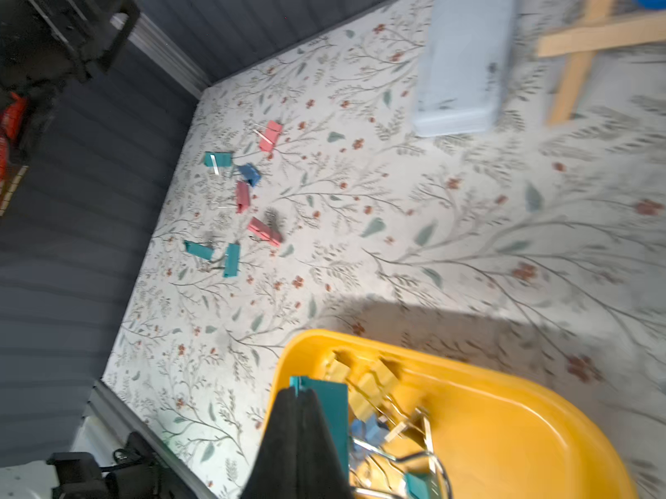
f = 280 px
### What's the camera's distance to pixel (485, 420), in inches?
9.9

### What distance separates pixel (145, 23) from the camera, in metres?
0.572

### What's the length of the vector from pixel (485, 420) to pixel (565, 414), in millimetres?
76

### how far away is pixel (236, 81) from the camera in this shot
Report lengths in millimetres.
645

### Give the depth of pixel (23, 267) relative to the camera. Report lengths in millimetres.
454

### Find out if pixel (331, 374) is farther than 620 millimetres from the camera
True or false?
False.

